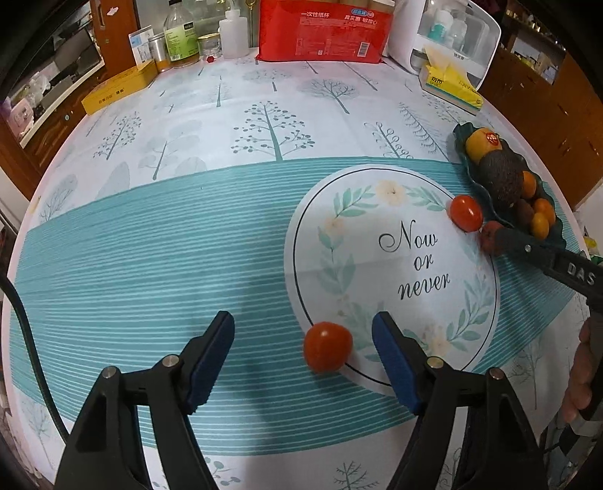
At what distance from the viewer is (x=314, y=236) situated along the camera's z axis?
170 mm

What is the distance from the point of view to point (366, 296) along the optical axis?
152mm

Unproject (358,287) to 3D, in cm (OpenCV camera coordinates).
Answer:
(4.0, 2.2, 15.5)

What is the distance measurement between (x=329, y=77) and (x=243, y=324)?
0.398 meters

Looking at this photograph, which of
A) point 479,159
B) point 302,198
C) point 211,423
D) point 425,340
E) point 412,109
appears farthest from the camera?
point 412,109

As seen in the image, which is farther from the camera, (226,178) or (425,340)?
(226,178)

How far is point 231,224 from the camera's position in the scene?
0.171 meters

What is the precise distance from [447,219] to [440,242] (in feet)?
0.108

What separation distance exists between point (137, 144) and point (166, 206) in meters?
0.142

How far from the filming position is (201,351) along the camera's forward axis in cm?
8.1

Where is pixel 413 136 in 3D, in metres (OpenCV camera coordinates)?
(0.145, -0.152, 0.243)

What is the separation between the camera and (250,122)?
232 millimetres

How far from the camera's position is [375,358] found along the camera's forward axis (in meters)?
0.134

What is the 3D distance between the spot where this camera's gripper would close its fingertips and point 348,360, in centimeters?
4.4

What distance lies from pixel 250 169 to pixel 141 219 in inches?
4.34

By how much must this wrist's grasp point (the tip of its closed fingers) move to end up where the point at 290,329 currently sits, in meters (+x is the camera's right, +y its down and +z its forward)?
(-0.006, 0.012, 0.010)

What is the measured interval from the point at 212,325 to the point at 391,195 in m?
0.177

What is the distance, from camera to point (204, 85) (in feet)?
0.941

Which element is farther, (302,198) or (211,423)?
(302,198)

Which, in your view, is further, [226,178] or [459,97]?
[459,97]

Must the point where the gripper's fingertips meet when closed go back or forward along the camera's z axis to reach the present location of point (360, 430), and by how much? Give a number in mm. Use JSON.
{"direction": "back", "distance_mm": 18}

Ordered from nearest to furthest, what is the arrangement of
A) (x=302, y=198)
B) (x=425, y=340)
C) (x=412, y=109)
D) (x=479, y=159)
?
1. (x=425, y=340)
2. (x=302, y=198)
3. (x=479, y=159)
4. (x=412, y=109)

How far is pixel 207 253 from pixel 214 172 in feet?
0.274

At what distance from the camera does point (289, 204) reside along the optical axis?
0.596 feet

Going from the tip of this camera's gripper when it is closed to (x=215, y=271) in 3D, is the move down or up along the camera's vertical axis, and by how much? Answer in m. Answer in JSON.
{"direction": "up", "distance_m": 0.023}

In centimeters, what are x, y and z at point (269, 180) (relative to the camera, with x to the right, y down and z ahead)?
(-2.7, -6.4, 19.2)

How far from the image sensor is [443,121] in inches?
10.97
